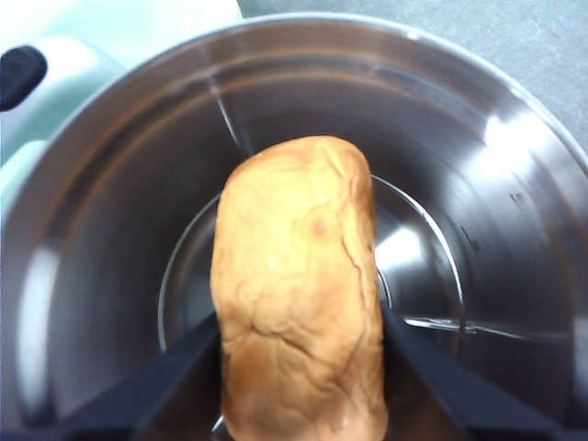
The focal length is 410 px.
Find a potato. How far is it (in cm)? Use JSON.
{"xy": [299, 286], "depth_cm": 8.9}
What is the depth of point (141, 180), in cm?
12.8
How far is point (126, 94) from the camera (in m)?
0.11
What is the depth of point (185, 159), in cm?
13.3
